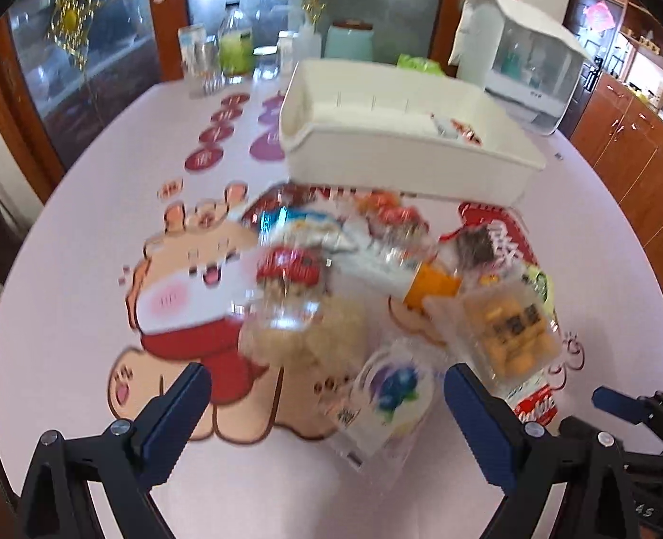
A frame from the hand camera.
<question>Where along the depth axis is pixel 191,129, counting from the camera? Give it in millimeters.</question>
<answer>400 mm</answer>
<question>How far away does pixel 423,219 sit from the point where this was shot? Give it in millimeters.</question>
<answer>308 mm</answer>
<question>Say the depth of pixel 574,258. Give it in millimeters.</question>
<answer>305 mm</answer>
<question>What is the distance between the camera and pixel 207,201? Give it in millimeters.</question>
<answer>304 mm</answer>
